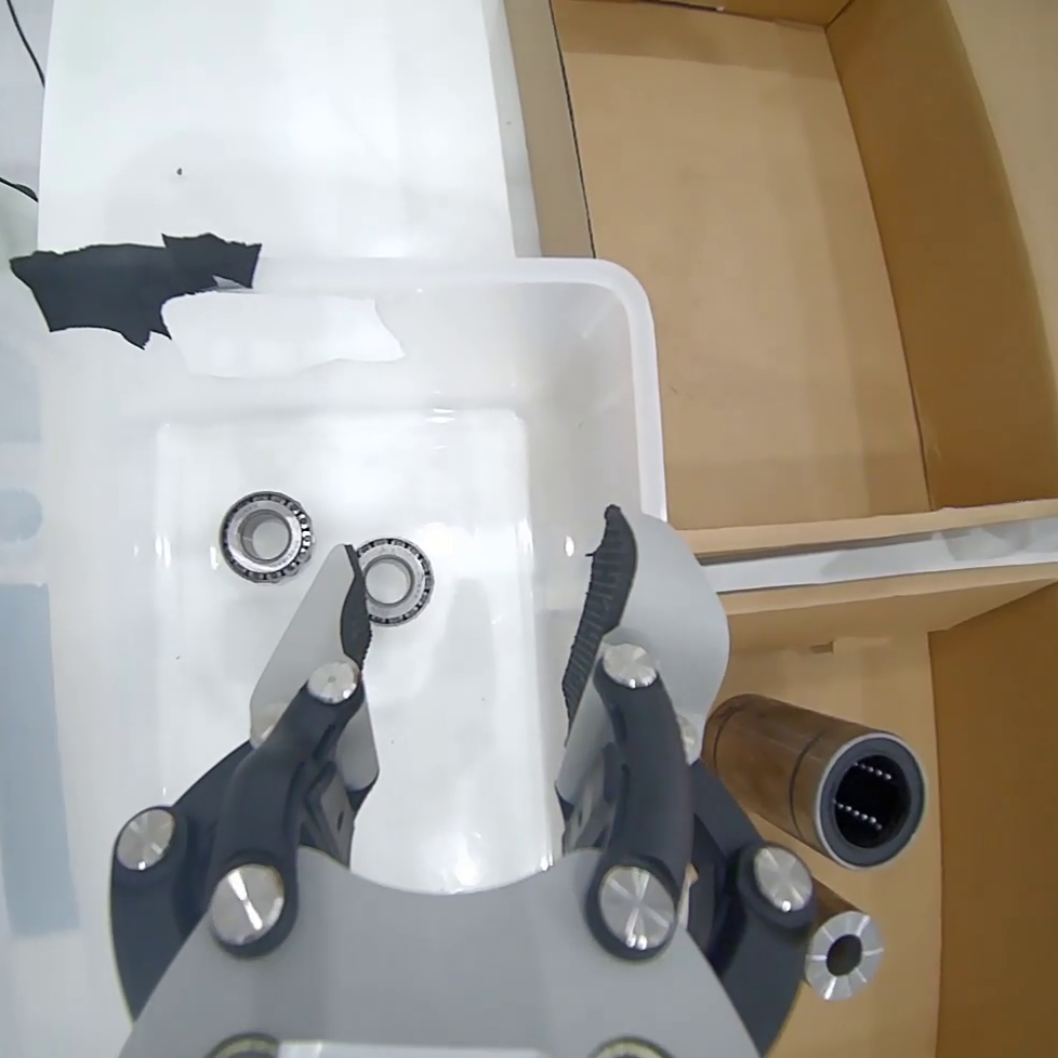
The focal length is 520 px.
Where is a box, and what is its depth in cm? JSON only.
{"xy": [894, 227], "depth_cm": 25.9}
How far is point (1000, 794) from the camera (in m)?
0.22
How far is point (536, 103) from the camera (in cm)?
22.3
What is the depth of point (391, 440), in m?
0.24
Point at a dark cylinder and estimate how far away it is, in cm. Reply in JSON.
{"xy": [859, 810], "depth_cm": 18.9}
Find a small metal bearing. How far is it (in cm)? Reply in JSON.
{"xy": [259, 557], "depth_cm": 22.0}
